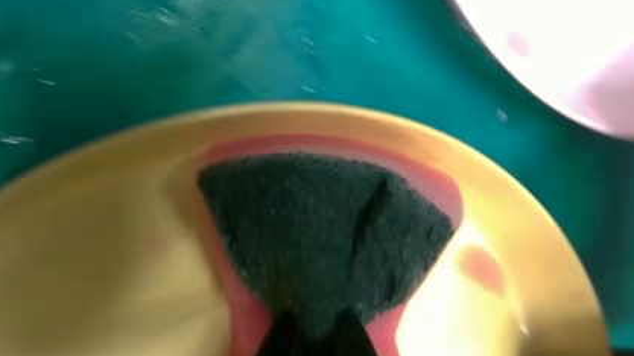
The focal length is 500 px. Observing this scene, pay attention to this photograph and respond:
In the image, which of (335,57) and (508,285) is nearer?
(335,57)

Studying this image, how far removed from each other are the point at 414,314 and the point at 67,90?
10.0 cm

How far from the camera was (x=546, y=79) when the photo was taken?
0.128 metres

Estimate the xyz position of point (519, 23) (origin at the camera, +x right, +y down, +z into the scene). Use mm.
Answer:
(50, -38, 121)

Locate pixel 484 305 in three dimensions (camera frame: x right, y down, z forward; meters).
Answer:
(0.047, 0.036, 0.140)

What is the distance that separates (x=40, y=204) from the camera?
0.100m

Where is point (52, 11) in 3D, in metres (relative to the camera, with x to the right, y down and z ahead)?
(-0.051, -0.032, 0.094)

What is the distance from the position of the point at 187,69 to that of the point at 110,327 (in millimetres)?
60

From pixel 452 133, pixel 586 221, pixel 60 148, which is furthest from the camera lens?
pixel 586 221

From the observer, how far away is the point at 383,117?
122 mm

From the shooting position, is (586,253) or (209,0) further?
(586,253)

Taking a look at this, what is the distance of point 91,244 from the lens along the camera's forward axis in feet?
0.352

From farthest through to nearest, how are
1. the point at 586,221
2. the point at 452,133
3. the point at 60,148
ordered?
the point at 586,221 → the point at 452,133 → the point at 60,148

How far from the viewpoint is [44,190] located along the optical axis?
10.0cm

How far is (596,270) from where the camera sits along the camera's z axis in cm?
16.0

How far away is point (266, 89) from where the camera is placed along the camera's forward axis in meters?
0.111

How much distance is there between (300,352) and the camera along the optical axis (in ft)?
0.255

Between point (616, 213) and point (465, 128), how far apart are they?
0.219 feet

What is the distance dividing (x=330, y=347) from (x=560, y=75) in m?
0.097

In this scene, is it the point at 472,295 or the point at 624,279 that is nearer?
the point at 472,295

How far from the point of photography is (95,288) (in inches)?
4.29

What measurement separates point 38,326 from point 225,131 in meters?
0.058
